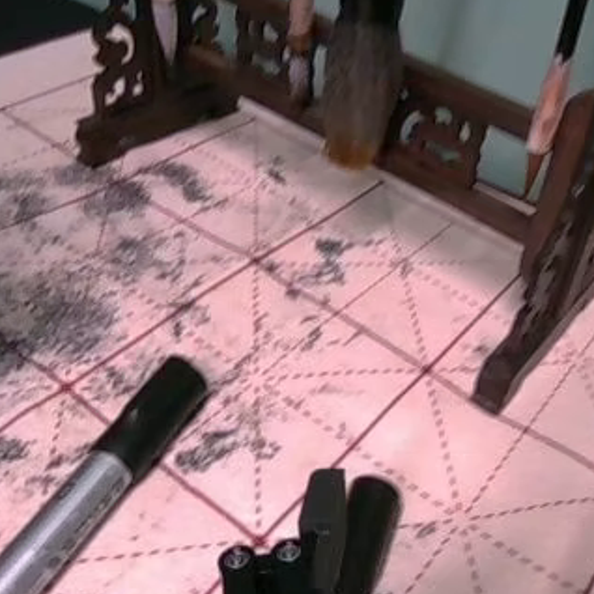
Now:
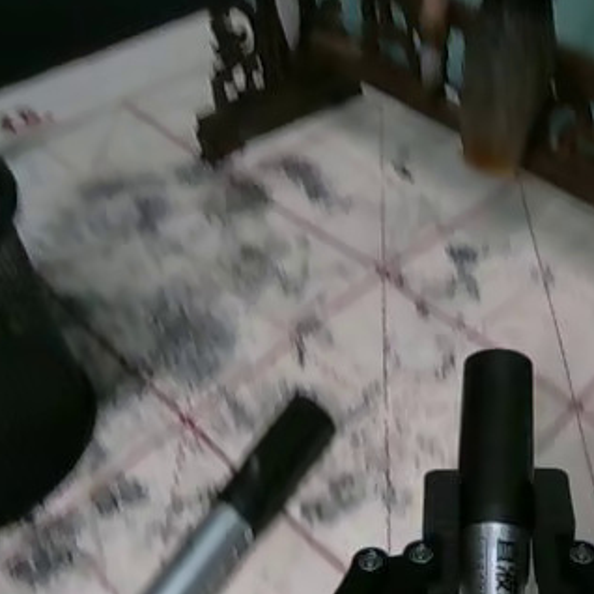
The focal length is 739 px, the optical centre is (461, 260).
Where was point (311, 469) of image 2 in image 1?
[185, 426]
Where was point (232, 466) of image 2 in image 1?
[110, 423]
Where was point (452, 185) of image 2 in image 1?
[321, 188]
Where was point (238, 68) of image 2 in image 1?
[118, 77]
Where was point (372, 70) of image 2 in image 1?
[246, 82]
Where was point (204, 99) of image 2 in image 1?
[83, 109]
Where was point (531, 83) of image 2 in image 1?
[382, 86]
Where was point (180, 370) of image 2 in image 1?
[58, 346]
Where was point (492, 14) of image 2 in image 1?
[346, 23]
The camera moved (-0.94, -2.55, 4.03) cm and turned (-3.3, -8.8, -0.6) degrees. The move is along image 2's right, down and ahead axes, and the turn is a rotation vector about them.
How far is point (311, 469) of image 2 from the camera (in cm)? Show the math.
In image 1: (185, 426)
Lens distortion: small
Without the rotation = (185, 426) rotated by (3.3, 8.8, 0.6) degrees = (309, 373)
Parallax in y = 373 - 469 = -96 px
Pixels from centre = 373 - 260 = 113 px
Depth = (focal length × move down - pixels from centre × move ahead) / parallax = (739 × (-2.55) - 113 × 4.03) / (-96) = (-1884.45 - 455.39) / (-96) = -2339.84 / (-96) = 24.4 cm
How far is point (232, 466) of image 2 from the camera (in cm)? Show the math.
In image 1: (110, 423)
Lens distortion: small
Without the rotation = (110, 423) rotated by (3.3, 8.8, 0.6) degrees = (242, 368)
Parallax in y = 368 - 466 = -98 px
Pixels from centre = 368 - 260 = 108 px
Depth = (focal length × move down - pixels from centre × move ahead) / parallax = (739 × (-2.55) - 108 × 4.03) / (-98) = (-1884.45 - 435.24) / (-98) = -2319.69 / (-98) = 23.7 cm
